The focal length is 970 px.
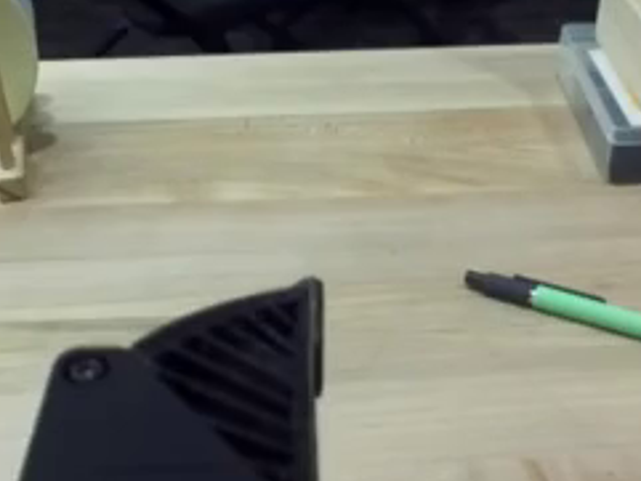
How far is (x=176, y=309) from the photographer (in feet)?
1.49

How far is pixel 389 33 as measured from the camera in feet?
8.62

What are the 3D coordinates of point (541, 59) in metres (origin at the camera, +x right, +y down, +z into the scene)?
(0.148, -0.122, 0.647)

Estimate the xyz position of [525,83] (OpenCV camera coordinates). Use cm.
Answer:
(13.2, -10.1, 61.9)

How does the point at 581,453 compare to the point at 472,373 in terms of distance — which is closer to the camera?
the point at 581,453

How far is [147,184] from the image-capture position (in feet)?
1.77

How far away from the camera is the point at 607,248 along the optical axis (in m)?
0.48

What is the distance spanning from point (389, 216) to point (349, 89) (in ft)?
0.46

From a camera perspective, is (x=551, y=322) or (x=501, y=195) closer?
(x=551, y=322)

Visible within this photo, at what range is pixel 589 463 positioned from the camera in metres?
0.37

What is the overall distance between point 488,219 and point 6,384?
0.25m

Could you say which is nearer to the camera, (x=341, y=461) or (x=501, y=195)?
(x=341, y=461)

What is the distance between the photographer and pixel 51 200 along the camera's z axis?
20.91 inches

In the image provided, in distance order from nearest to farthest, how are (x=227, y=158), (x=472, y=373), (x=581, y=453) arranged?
(x=581, y=453) → (x=472, y=373) → (x=227, y=158)

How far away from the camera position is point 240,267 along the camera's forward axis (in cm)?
47.7

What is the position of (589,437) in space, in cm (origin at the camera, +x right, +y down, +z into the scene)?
(10.6, 7.8, 38.4)

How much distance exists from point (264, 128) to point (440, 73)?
0.13 metres

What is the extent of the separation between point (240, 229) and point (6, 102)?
5.93 inches

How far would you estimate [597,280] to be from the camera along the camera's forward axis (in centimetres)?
46.0

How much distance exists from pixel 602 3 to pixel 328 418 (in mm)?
313

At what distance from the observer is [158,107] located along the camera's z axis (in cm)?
60.8

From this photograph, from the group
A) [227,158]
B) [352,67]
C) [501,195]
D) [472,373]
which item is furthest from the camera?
[352,67]

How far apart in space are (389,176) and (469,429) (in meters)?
0.19
